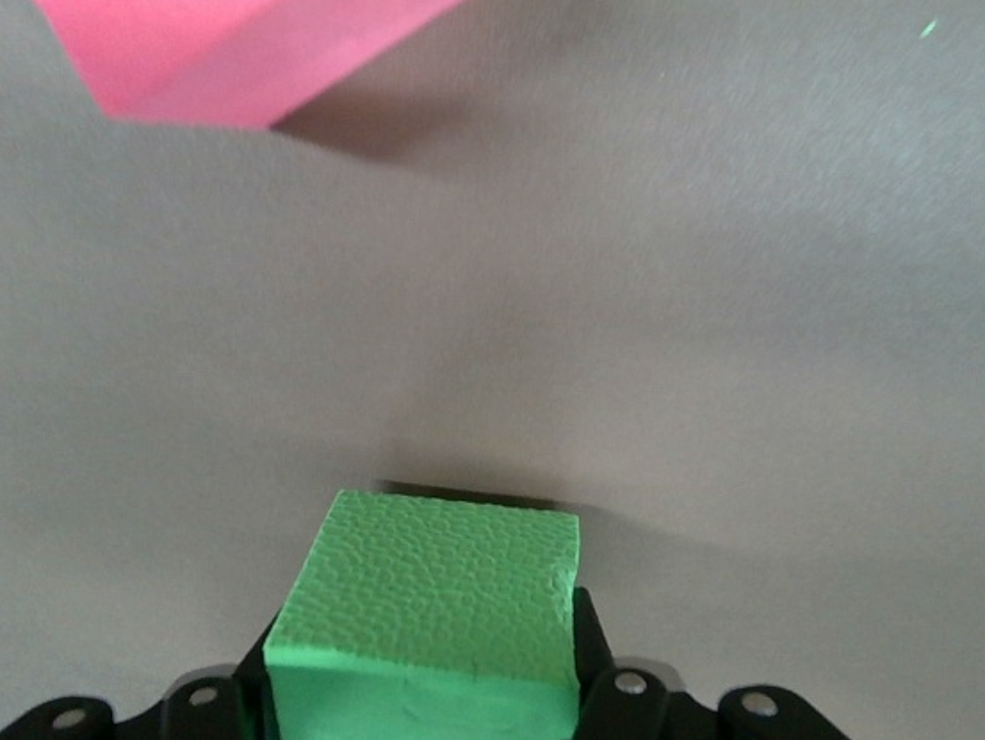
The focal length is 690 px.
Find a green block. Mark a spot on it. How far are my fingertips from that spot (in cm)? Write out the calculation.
Where the fingertips would meet: pixel (437, 619), depth ≈ 16.4 cm
Green block: pixel (421, 641), depth ≈ 12.1 cm
Ahead = object depth - fingertip depth = 12.1 - 16.4 = -4.3 cm
Right of the fingertips ≈ 0.0 cm
Down from the fingertips ≈ -1.2 cm
Total distance = √(ahead² + right² + down²) = √((-4.3)² + 0.0² + (-1.2)²) = 4.5 cm
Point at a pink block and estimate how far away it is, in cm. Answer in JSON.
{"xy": [200, 31], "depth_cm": 10.1}
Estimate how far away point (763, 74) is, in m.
0.147
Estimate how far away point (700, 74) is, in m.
0.148
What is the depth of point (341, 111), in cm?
15.9
